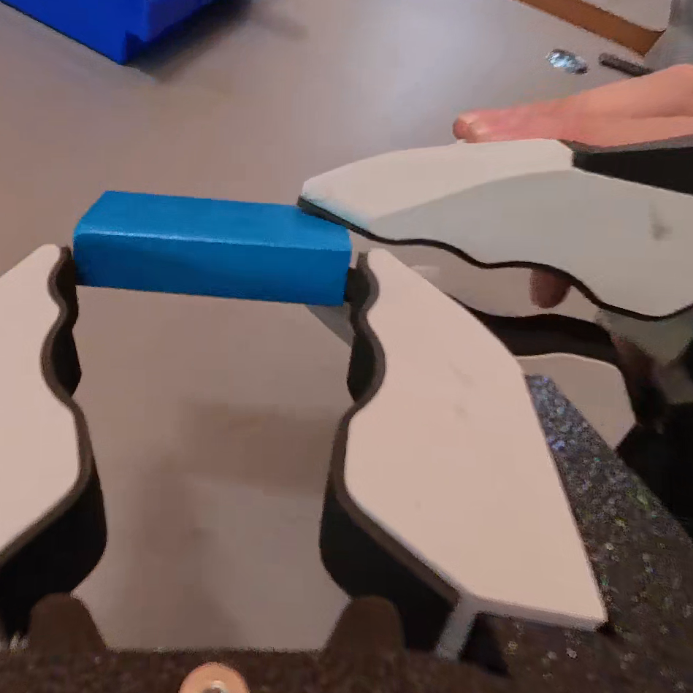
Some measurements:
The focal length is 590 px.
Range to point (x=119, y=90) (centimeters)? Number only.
32.1
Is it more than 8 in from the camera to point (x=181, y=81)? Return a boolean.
true
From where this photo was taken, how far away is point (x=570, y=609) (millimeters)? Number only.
69
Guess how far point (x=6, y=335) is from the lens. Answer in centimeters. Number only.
8.7
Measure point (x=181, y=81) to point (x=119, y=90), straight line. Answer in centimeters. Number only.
4.2
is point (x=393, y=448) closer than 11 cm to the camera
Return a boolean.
true
